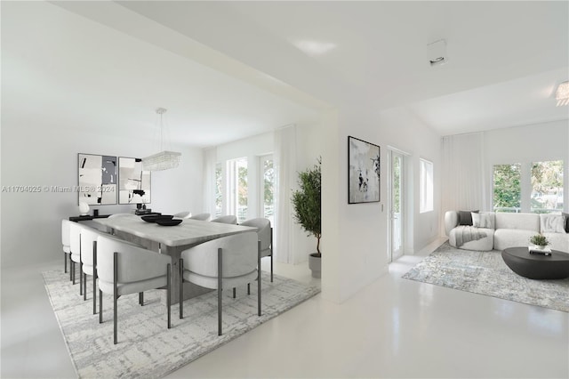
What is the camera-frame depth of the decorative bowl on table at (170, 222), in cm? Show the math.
Edge pixels: (155, 222), (182, 221)
Physical size across the line of sight: about 35.4 cm
Size in the image = sqrt((182 - 155)^2 + (222 - 221)^2) = 27 px
Focal length: about 260 px
Depth = focal length * physical size / size in the image = 260 * 35.4 / 27 = 340.9 cm
